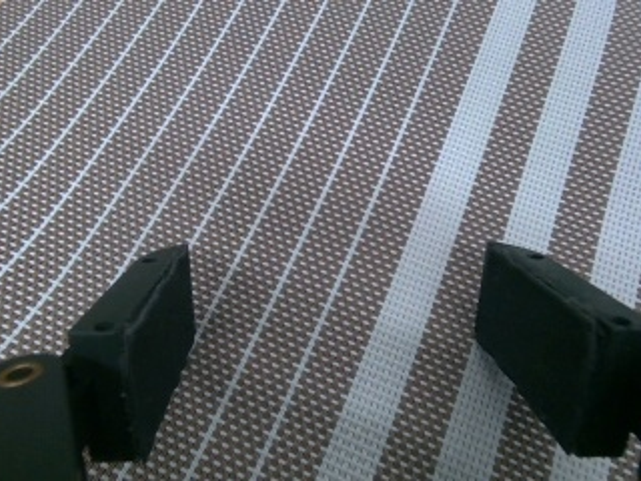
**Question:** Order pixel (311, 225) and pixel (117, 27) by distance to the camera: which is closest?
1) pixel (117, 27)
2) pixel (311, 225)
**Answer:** 2

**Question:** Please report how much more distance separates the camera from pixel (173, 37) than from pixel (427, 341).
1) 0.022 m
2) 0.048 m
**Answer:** 2

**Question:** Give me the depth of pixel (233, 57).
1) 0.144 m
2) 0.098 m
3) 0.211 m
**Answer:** 1

